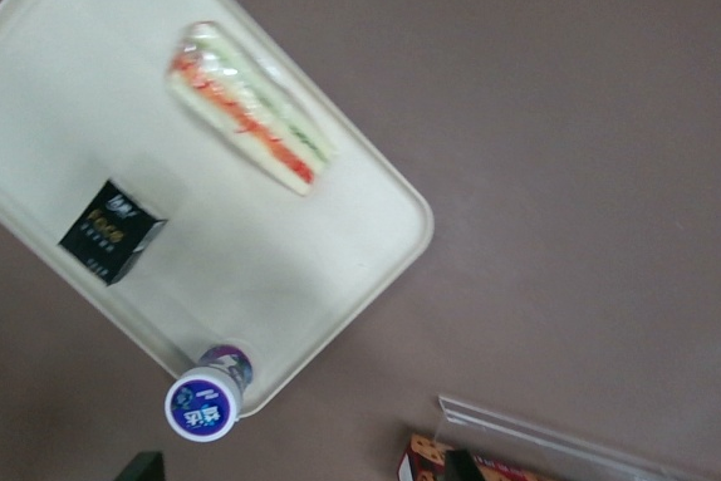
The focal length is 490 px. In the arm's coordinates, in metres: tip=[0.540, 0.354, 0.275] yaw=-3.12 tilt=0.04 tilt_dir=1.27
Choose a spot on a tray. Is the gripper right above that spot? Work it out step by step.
Tray: pixel (246, 264)
Spot straight below the gripper: (334, 297)
Offset right in the image ≈ -0.076 m
Offset up in the image ≈ 0.032 m
Image right, in the arm's axes = (cos(yaw), sin(yaw)) = (cos(-3.12), sin(-3.12)) = (-1.000, -0.022)
Image up, in the arm's axes = (-sin(yaw), cos(yaw)) = (0.022, -1.000)
Move = offset right × image right + offset up × image up = -0.076 × (-1.000, -0.022) + 0.032 × (0.022, -1.000) = (0.077, -0.030) m
New position = tip + move = (0.540, 0.354) + (0.077, -0.030) = (0.617, 0.324) m
Distance to move = √(0.077² + (-0.030)²) = 0.083 m
Lined up (within 0.02 m)? 0.083 ≥ 0.02, so no
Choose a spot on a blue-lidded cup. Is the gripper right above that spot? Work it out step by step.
Blue-lidded cup: pixel (202, 405)
Spot straight below the gripper: (334, 297)
Offset right in the image ≈ -0.097 m
Offset up in the image ≈ -0.064 m
Image right, in the arm's axes = (cos(yaw), sin(yaw)) = (cos(-3.12), sin(-3.12)) = (-1.000, -0.022)
Image up, in the arm's axes = (-sin(yaw), cos(yaw)) = (0.022, -1.000)
Move = offset right × image right + offset up × image up = -0.097 × (-1.000, -0.022) + (-0.064) × (0.022, -1.000) = (0.096, 0.066) m
New position = tip + move = (0.540, 0.354) + (0.096, 0.066) = (0.636, 0.420) m
Distance to move = √(0.096² + 0.066²) = 0.116 m
Lined up (within 0.02 m)? 0.116 ≥ 0.02, so no
